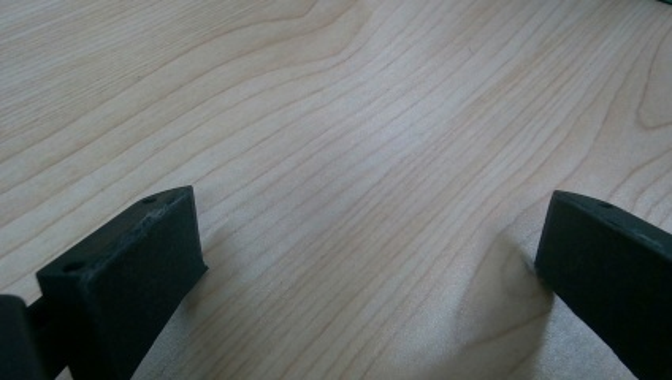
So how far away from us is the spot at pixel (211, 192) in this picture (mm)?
104mm
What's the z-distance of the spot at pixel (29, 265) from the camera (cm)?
9.5cm
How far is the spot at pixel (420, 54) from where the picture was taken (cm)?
12.8cm
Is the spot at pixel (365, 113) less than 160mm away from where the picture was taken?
yes
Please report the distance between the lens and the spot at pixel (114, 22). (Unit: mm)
134mm
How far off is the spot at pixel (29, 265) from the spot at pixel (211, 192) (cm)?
5.3cm
